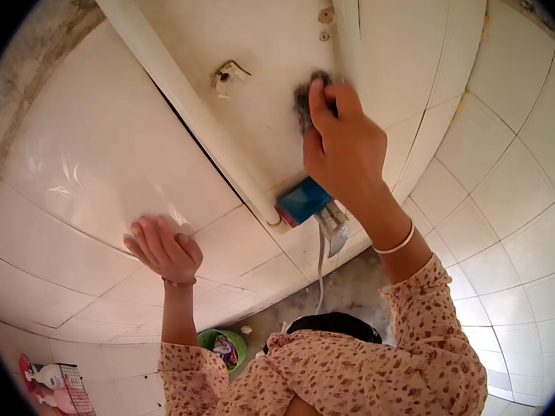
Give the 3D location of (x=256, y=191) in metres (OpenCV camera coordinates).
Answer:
(-0.028, -0.023, 0.290)

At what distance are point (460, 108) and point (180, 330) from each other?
0.833m

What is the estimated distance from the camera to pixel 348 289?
4.274ft

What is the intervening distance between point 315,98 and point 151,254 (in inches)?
11.32

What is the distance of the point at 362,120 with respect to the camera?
0.172 meters

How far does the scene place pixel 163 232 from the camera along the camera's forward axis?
0.256 metres

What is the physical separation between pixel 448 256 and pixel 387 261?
740mm

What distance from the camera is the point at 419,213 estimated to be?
82.4 centimetres

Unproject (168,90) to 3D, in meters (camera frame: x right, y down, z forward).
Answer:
(-0.082, -0.086, 0.126)

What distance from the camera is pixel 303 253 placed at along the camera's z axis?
668 millimetres

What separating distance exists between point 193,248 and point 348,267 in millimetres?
1269

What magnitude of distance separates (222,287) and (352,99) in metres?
0.592

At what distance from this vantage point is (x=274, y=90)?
0.189 meters

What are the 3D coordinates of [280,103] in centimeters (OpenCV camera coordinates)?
(0.3, -11.0, 20.7)

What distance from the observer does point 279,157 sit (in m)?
0.275

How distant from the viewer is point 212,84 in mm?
154

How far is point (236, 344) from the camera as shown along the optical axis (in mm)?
1108
